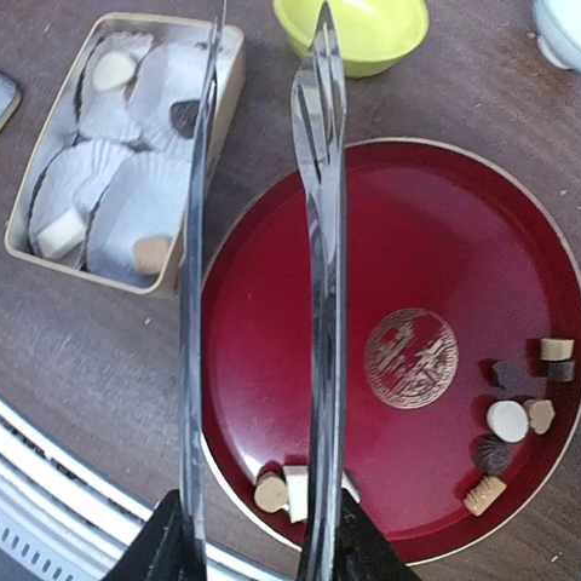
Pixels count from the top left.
I want a half-size crop that includes the part of the red plate at column 452, row 241. Which half do I discard, right or left? Return JSON.
Answer:
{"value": "left"}
Of the right or left border of the picture, which does the red plate at column 452, row 241 sit nearer to? Return JSON.
Answer:
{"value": "right"}
